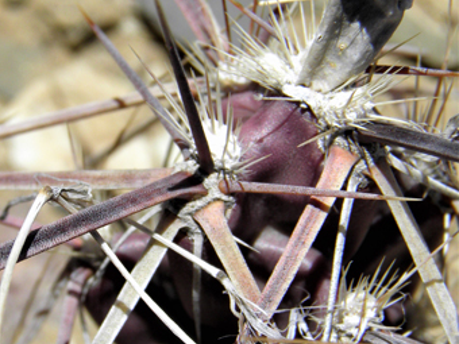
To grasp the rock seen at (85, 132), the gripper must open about 39 millimetres.
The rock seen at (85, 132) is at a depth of 227 millimetres.
